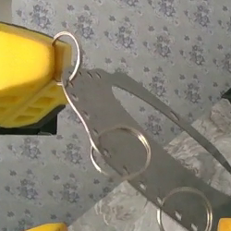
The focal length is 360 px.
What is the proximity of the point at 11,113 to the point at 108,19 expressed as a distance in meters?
0.587

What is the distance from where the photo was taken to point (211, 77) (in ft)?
2.697

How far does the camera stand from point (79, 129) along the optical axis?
0.763 m

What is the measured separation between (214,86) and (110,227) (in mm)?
404

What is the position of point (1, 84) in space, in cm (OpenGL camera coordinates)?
(-5.1, 1.4, -16.3)

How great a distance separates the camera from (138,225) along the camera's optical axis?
23.31 inches

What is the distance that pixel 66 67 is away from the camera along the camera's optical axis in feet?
0.542

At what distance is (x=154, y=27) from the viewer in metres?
0.767

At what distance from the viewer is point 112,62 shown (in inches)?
29.79

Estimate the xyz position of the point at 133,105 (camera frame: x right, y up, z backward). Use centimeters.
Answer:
(4.0, 2.2, -78.6)

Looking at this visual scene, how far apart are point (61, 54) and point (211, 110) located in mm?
639

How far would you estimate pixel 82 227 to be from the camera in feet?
2.293

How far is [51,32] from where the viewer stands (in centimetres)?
71.6

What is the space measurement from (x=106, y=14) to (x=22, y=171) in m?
0.362

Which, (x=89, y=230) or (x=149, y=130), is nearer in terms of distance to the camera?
(x=89, y=230)

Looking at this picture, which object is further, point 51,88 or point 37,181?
point 37,181

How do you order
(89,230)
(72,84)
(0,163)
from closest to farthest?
1. (72,84)
2. (89,230)
3. (0,163)
